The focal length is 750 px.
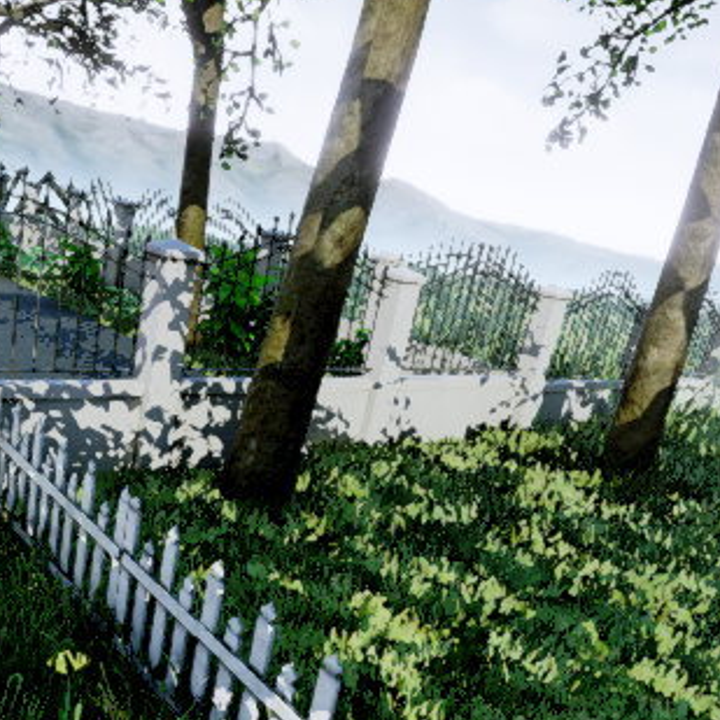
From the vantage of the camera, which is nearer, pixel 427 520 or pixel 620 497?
pixel 427 520

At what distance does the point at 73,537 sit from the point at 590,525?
5415 millimetres

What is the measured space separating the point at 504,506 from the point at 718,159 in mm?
4688

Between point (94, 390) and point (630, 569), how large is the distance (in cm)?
536

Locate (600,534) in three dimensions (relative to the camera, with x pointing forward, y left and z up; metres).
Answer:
(8.36, -2.47, -1.91)

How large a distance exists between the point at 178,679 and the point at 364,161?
452 cm

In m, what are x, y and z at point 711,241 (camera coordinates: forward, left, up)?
(9.71, -3.91, 1.28)

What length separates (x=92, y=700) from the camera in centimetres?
404

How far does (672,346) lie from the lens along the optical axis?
9.94m

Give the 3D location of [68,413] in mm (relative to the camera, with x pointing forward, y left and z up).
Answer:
(6618, 2745, -500)

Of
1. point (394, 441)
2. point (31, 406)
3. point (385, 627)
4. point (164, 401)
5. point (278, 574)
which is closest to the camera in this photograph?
point (385, 627)

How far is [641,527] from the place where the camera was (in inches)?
329

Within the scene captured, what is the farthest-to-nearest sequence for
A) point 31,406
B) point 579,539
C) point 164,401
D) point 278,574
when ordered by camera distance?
point 579,539
point 164,401
point 31,406
point 278,574

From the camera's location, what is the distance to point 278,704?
3.39m

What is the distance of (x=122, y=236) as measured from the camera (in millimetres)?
20589

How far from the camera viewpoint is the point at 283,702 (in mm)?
3365

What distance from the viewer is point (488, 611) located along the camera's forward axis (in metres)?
5.89

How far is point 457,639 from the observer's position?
5.25m

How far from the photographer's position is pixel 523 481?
9504 millimetres

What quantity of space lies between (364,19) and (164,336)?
3.19 meters

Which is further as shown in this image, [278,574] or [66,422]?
[66,422]

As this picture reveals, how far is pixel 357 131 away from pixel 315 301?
4.74 ft

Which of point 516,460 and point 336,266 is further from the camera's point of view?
point 516,460
